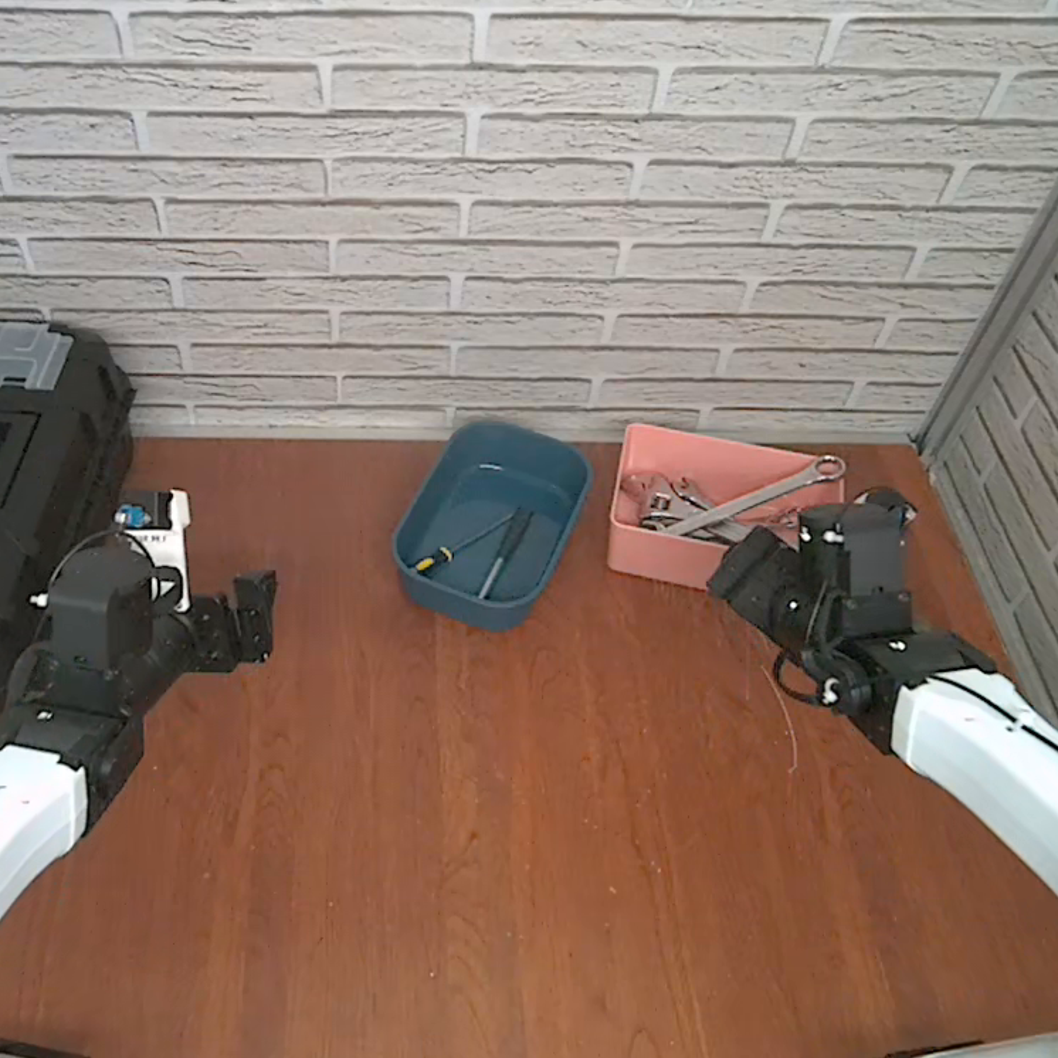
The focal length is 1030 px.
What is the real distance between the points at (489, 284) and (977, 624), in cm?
62.5
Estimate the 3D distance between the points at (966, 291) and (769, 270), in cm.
22.0
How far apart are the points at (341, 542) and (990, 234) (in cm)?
74.6
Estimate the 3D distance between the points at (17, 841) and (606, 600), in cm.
69.7
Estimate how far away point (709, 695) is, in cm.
101.6
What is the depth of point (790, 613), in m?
0.768
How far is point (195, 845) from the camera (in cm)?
91.2
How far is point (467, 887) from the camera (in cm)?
89.5
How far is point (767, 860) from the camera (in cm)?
90.9
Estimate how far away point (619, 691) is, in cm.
101.3
